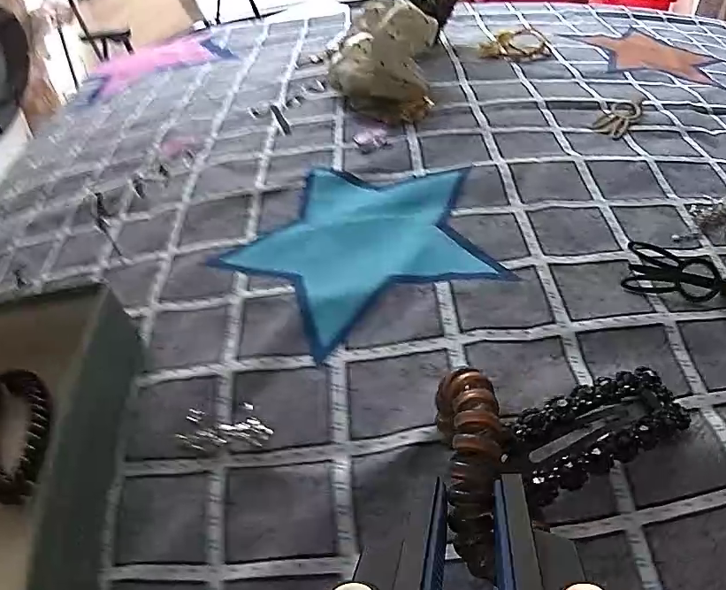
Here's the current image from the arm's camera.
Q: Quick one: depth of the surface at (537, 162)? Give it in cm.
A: Maybe 27.8 cm.
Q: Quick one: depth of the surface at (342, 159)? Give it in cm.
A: Maybe 30.1 cm.
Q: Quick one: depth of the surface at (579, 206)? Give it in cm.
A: Maybe 24.7 cm.
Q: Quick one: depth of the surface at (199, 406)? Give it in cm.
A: Maybe 19.4 cm.
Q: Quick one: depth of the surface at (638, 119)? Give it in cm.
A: Maybe 30.8 cm.
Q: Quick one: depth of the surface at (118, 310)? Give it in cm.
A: Maybe 20.1 cm.
